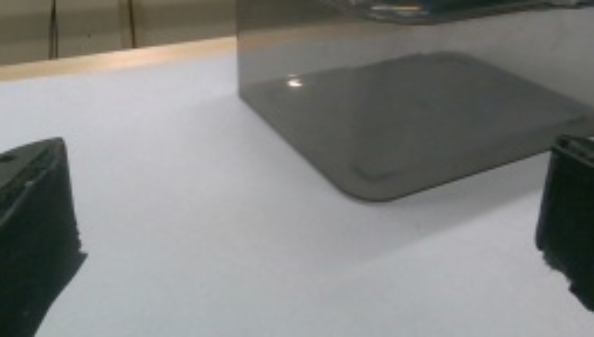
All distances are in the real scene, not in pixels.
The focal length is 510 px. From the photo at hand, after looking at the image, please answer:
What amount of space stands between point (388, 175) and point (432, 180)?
0.03 metres

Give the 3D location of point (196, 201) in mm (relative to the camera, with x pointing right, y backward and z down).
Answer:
(-51, -254, 16)

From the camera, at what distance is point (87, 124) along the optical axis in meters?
0.31

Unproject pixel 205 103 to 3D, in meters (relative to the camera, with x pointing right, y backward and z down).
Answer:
(-0.064, -0.345, -0.045)

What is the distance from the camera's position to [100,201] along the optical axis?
0.25m

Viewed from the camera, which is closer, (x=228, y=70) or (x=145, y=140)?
(x=145, y=140)

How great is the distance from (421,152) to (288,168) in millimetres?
73

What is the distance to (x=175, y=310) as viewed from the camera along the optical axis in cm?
19.7

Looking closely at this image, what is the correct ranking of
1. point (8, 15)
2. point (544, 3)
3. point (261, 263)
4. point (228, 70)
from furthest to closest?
point (8, 15), point (228, 70), point (544, 3), point (261, 263)

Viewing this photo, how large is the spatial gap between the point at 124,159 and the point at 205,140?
5.0 centimetres

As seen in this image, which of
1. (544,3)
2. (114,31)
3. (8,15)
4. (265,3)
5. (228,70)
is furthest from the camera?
(114,31)

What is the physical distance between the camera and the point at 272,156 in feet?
0.96

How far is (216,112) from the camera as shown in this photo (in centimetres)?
33.5

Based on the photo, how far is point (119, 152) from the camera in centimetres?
28.7

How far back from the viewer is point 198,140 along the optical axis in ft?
0.99

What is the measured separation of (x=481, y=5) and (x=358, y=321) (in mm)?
145

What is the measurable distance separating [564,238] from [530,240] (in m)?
0.17

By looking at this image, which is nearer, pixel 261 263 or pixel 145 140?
pixel 261 263

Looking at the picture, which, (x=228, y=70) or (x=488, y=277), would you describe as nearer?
(x=488, y=277)

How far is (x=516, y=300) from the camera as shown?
0.706ft

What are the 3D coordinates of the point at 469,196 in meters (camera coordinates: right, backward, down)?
(0.090, -0.274, 0.014)

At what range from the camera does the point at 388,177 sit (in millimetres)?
254

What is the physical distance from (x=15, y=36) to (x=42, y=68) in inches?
40.17
